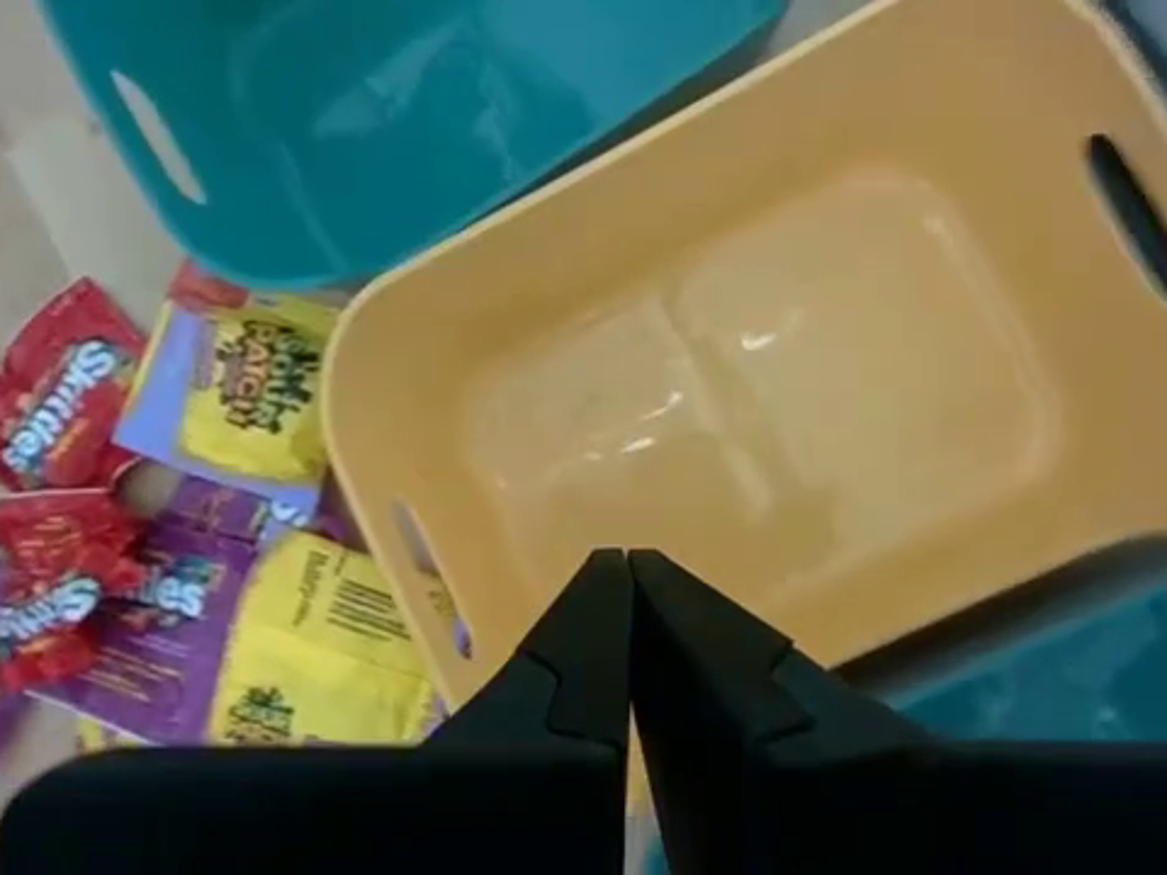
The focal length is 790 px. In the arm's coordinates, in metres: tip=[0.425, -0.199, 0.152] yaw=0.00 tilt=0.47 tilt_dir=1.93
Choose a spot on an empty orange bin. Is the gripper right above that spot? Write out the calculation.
Empty orange bin: pixel (837, 387)
Going straight down, the gripper lands at: (664, 534)
Gap right in the picture ≈ 0.055 m
Gap up in the picture ≈ 0.047 m
Picture right, in the arm's axes = (cos(yaw), sin(yaw)) = (cos(0.00), sin(0.00)) = (1.000, 0.000)
Picture up, in the arm's axes = (-sin(yaw), cos(yaw)) = (0.000, 1.000)
Move = gap right · picture right + gap up · picture up = 0.055 · (1.000, 0.000) + 0.047 · (0.000, 1.000) = (0.055, 0.047) m
Goal = tip + move = (0.425, -0.199) + (0.055, 0.047) = (0.480, -0.152) m
Distance to move = √(0.055² + 0.047²) = 0.072 m
Lined up (within 0.02 m)? 0.072 ≥ 0.02, so no
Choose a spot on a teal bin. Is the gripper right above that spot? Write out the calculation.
Teal bin: pixel (399, 110)
Going straight down, the gripper lands at: (664, 534)
Gap right in the picture ≈ -0.091 m
Gap up in the picture ≈ 0.148 m
Picture right, in the arm's axes = (cos(yaw), sin(yaw)) = (cos(0.00), sin(0.00)) = (1.000, 0.000)
Picture up, in the arm's axes = (-sin(yaw), cos(yaw)) = (0.000, 1.000)
Move = gap right · picture right + gap up · picture up = -0.091 · (1.000, 0.000) + 0.148 · (0.000, 1.000) = (-0.091, 0.148) m
Goal = tip + move = (0.425, -0.199) + (-0.091, 0.148) = (0.334, -0.051) m
Distance to move = √((-0.091)² + 0.148²) = 0.174 m
Lined up (within 0.02 m)? 0.174 ≥ 0.02, so no
